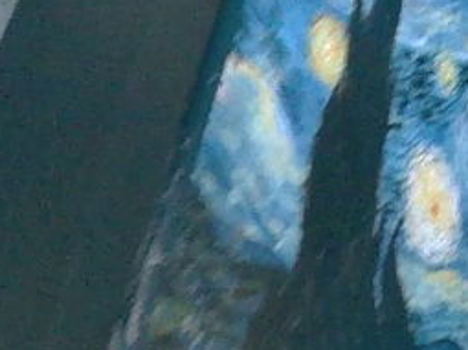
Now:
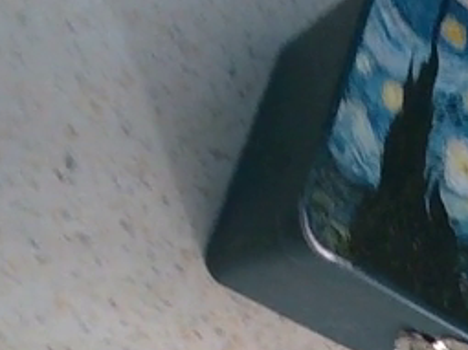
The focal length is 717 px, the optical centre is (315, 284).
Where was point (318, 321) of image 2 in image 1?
out of view
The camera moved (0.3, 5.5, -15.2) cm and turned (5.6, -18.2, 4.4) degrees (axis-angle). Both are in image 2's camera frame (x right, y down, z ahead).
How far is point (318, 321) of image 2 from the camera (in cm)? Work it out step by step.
In image 1: out of view, so can't triangulate
Estimated depth ≈ 29.3 cm
